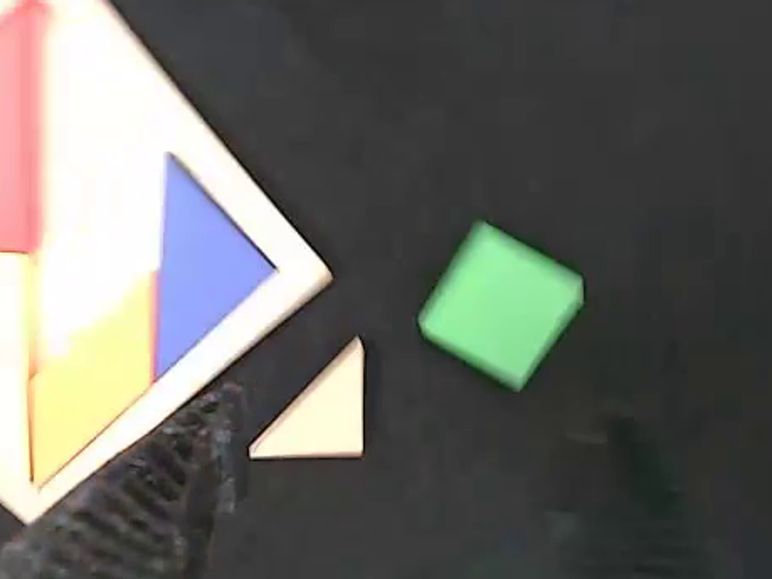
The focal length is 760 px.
> With pixel x growing to the right, is the x of the green square minus the x of the tan triangle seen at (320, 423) positive or negative?
Positive.
> Suppose the picture is mirrored top-to-bottom. Is the green square then to the left or right of the tan triangle?
Right.
